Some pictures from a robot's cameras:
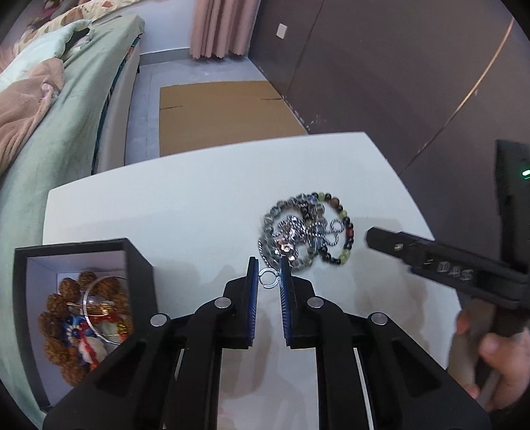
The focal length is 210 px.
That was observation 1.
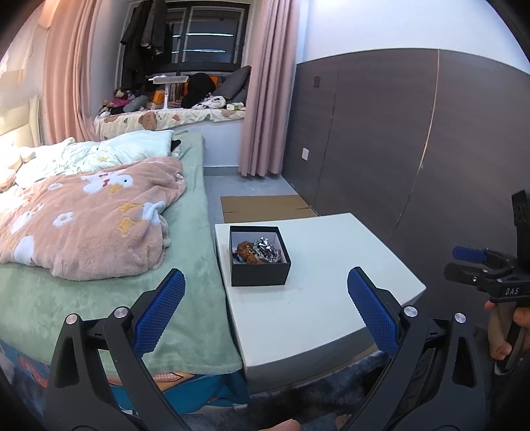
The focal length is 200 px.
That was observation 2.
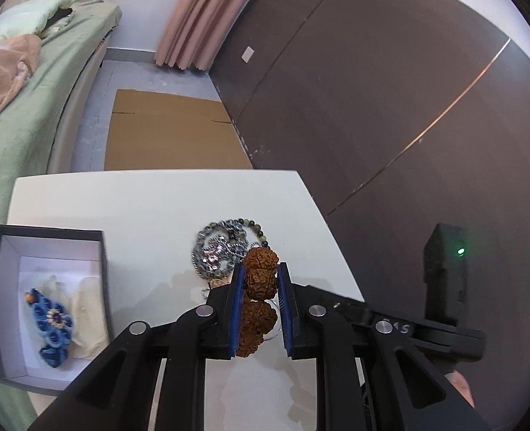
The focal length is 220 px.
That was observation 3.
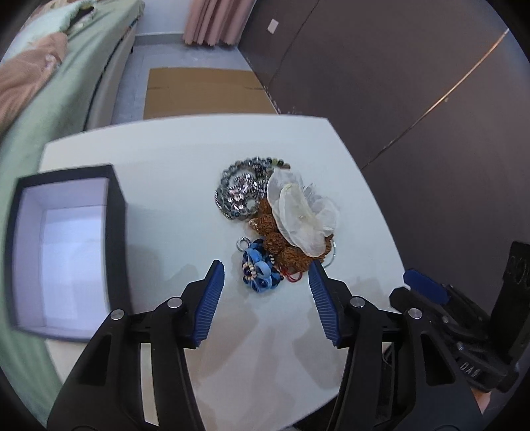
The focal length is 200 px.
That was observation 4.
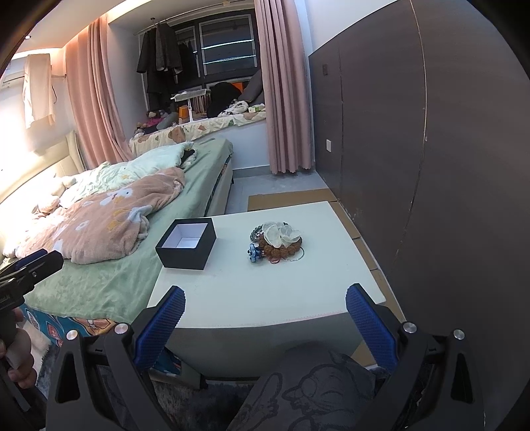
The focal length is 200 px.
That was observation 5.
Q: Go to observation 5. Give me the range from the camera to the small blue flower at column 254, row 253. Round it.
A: The depth is 0.41 metres.
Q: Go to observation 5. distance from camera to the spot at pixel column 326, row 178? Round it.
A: Estimated at 1.70 metres.
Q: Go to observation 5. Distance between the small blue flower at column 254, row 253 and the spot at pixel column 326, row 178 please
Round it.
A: They're about 1.48 metres apart.
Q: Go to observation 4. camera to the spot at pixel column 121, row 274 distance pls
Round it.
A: The camera is 0.11 metres from the spot at pixel column 121, row 274.
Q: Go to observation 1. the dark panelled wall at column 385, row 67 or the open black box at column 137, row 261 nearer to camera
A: The open black box is the nearer one.
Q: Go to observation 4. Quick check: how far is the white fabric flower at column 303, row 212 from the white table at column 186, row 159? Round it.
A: Around 0.13 metres.
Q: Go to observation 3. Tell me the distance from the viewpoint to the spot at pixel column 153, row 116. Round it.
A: Close to 0.91 metres.
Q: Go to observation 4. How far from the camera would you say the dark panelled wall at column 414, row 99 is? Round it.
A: 0.42 metres from the camera.
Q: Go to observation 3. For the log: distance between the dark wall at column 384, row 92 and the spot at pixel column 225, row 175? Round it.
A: Estimated: 0.61 metres.
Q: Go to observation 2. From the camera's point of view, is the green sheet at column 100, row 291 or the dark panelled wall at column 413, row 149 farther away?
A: Farther: the dark panelled wall
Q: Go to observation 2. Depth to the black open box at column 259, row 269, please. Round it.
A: 0.35 metres, roughly.
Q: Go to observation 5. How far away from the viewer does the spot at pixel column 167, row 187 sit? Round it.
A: Around 0.78 metres.
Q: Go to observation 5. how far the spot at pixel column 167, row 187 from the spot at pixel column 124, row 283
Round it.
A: That's roughly 0.50 metres.
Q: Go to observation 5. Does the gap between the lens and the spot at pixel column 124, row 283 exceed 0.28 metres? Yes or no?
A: yes
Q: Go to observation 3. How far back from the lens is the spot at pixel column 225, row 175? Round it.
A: 0.31 metres or so.
